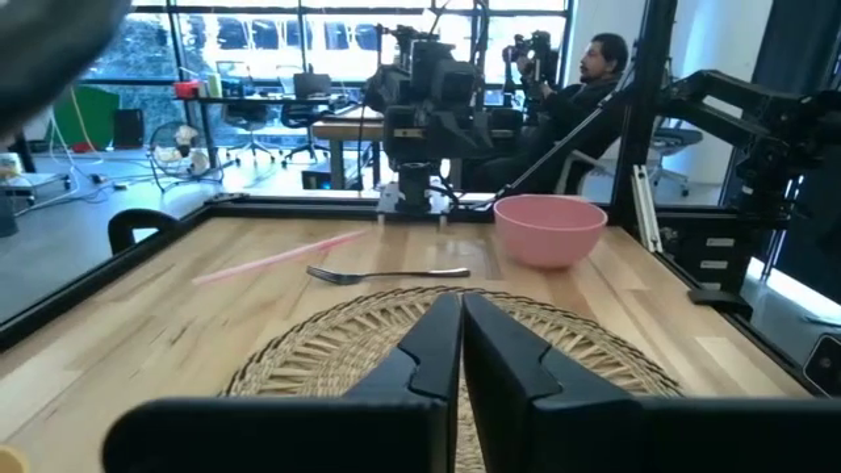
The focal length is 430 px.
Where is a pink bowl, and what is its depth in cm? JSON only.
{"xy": [530, 229], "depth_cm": 54.1}
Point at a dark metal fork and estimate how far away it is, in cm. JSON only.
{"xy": [337, 277], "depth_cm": 54.3}
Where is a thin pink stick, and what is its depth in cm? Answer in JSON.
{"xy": [343, 238], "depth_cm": 67.0}
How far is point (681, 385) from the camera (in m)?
0.365
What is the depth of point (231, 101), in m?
3.682
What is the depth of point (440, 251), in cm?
63.0
